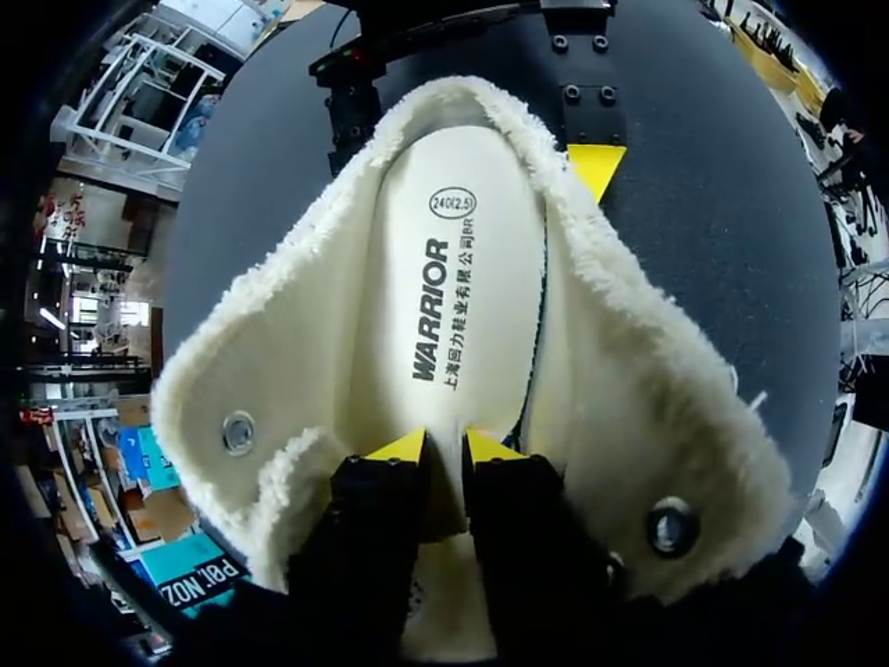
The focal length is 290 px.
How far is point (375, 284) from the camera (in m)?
0.097
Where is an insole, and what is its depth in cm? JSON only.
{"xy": [442, 367], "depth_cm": 10.0}
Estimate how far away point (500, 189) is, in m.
0.084
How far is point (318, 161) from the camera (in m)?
0.156
